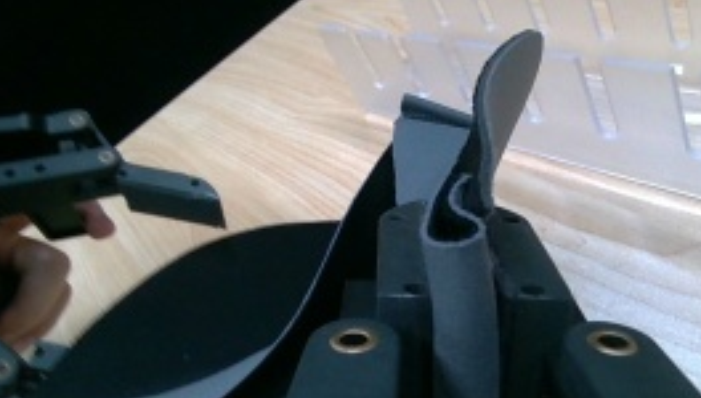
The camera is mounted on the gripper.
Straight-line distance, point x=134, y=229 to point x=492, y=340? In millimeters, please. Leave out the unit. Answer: 392
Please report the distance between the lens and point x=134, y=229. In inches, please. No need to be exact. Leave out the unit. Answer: 17
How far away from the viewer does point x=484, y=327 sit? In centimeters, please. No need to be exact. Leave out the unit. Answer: 8
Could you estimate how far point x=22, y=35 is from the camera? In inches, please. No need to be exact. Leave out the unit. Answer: 37
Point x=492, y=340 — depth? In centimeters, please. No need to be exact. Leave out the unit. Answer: 8
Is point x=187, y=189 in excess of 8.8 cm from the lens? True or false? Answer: true
